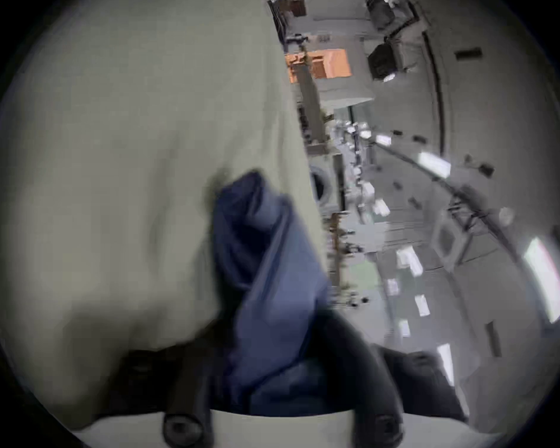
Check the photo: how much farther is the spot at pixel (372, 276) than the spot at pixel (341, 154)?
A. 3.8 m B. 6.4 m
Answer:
A.
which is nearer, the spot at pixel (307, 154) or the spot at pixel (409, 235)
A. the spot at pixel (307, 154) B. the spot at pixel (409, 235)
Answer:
A.
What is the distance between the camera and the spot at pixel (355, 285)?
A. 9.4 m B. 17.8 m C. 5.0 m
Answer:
C.
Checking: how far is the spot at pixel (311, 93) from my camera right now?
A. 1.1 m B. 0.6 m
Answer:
A.
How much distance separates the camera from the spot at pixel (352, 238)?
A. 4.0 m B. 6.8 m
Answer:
B.
